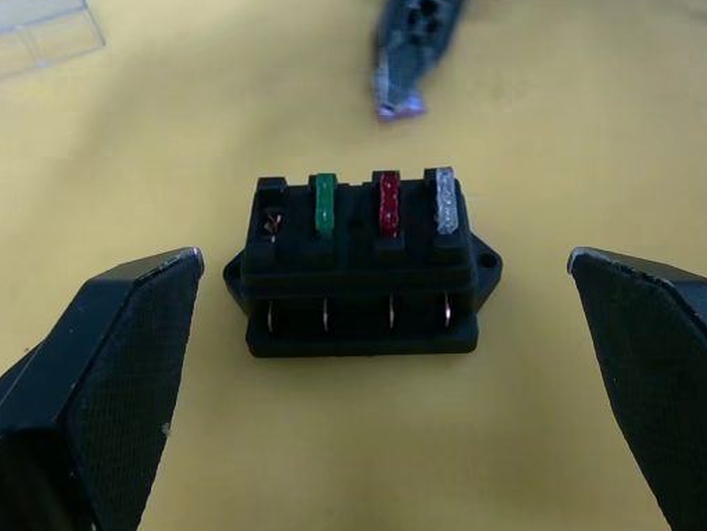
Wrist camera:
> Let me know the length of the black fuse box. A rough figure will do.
0.08 m
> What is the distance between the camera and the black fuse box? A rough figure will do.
0.14 m
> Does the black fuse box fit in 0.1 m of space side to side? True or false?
true
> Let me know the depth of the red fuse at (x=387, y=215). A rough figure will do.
0.14 m
